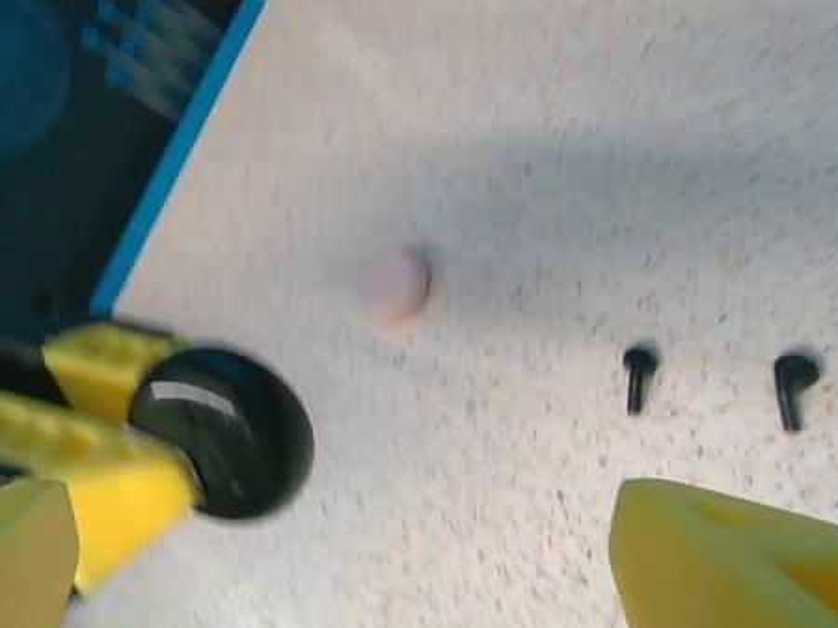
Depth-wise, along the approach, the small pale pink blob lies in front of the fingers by 34 centimetres.
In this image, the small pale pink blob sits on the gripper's right.
